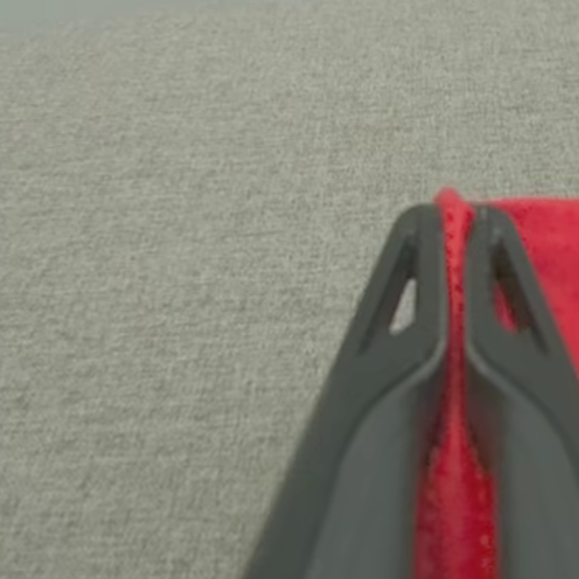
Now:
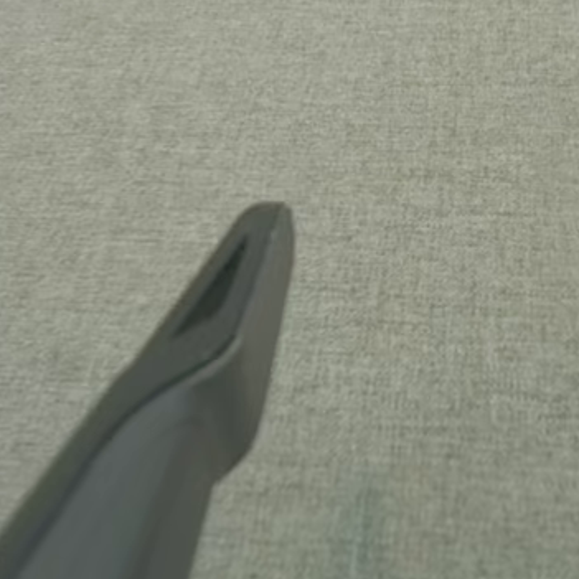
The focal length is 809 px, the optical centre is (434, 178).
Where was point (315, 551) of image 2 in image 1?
out of view
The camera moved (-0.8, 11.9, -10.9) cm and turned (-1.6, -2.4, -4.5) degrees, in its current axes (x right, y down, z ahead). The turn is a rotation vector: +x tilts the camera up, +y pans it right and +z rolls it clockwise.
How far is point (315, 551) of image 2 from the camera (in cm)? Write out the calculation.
Match in image 1: out of view, so can't triangulate
Depth ≈ 13.6 cm
